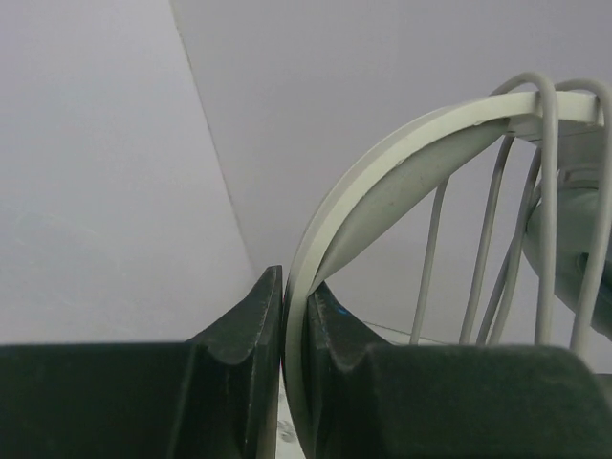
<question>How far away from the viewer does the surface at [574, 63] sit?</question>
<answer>I'd estimate 9.9 in.</answer>
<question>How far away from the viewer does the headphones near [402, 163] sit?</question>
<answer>I'd estimate 4.7 in.</answer>
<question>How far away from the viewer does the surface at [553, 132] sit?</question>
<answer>I'd estimate 4.7 in.</answer>
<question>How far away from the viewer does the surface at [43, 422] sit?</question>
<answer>I'd estimate 1.2 in.</answer>
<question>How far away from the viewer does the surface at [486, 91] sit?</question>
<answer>I'd estimate 11.2 in.</answer>
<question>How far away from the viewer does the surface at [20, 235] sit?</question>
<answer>I'd estimate 9.7 in.</answer>
